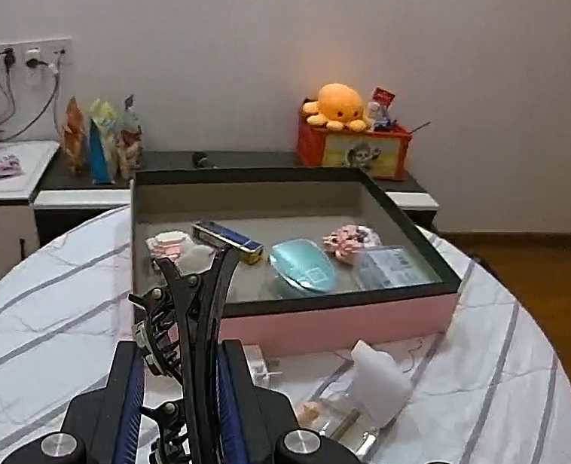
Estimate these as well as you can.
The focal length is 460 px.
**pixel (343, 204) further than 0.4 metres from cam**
Yes

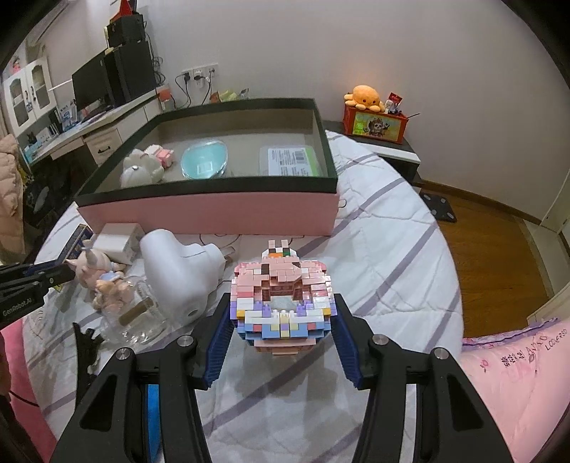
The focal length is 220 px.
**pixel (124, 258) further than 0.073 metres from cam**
Yes

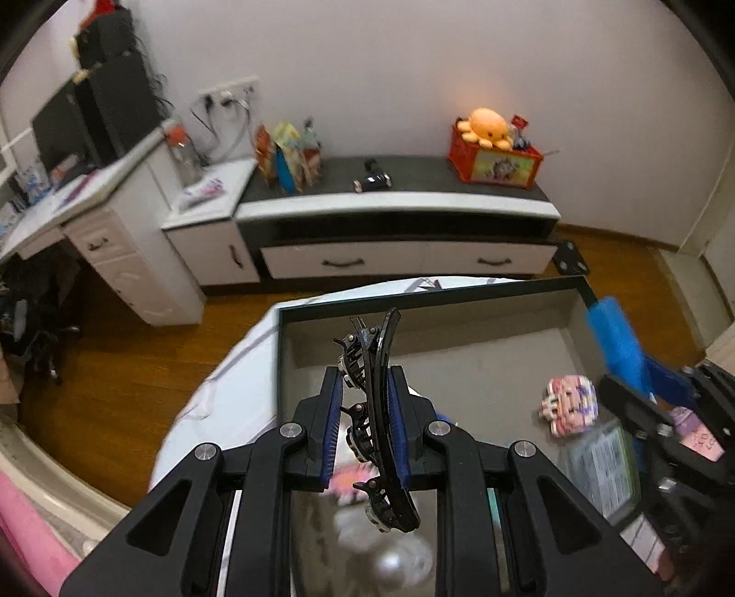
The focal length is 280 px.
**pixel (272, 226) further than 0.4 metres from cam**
Yes

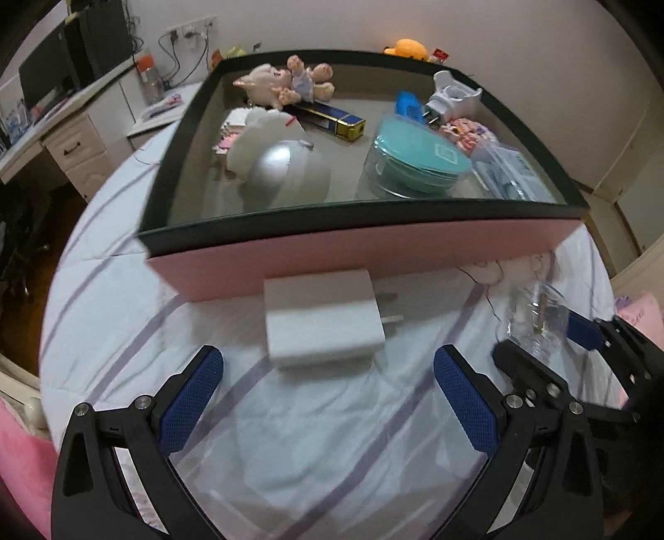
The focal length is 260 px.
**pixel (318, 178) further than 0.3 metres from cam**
No

